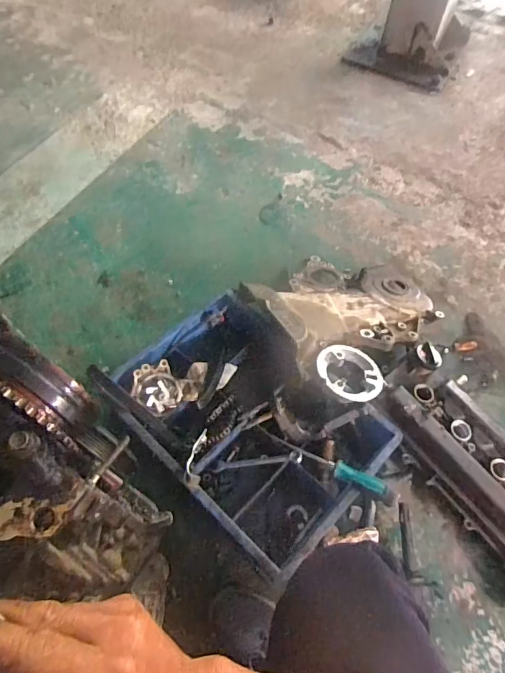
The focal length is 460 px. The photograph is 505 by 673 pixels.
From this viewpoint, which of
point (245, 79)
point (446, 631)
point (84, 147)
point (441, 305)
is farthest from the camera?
point (245, 79)

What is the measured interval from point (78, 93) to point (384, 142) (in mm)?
897

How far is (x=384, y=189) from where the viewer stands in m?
1.240

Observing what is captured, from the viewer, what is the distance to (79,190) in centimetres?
114.8

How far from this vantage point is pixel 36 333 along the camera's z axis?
92.7 centimetres

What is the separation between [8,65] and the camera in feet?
4.351

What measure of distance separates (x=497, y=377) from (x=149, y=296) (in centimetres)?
74.9

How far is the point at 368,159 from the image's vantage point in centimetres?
129.4

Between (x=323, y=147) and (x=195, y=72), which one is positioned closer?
(x=323, y=147)

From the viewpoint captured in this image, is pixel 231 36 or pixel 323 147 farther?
pixel 231 36

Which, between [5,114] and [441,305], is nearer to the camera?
[441,305]

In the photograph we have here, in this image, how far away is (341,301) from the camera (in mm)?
941

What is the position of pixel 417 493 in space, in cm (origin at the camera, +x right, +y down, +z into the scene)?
(30.0, 28.6, 83.9)

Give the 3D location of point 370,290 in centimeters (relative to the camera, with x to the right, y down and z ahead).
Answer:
(24.6, -9.6, 95.8)

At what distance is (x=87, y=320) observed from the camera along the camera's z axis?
0.954 meters

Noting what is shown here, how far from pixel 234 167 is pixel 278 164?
0.393 feet

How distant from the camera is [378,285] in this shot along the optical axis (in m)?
0.961

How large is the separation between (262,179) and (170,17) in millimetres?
797

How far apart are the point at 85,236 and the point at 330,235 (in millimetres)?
580

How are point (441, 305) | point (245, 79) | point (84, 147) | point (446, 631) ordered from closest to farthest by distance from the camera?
point (446, 631)
point (441, 305)
point (84, 147)
point (245, 79)

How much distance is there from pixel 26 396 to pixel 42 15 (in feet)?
5.840

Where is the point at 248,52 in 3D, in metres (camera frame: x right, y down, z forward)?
(-0.012, -0.919, 1.491)

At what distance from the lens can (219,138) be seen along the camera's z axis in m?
1.324
